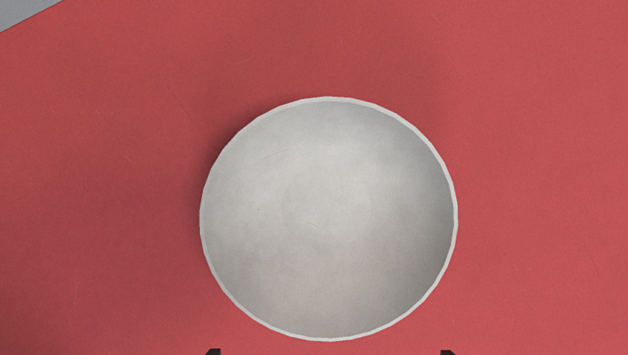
Camera distance of the bowl seen at column 328, row 219? I need it in inches. Round it. Answer in a sentence.
The z-distance from the camera to the bowl seen at column 328, row 219 is 12 inches.
Which is farther away in this picture, pixel column 392, row 328 or pixel column 379, row 294? Answer in a sentence.
Of pixel column 392, row 328 and pixel column 379, row 294, the one with the larger depth is pixel column 392, row 328.
Let me know the depth of pixel column 296, row 121. I need it in inches. Round it. Answer in a sentence.
Judging by eye, pixel column 296, row 121 is 10 inches from the camera.
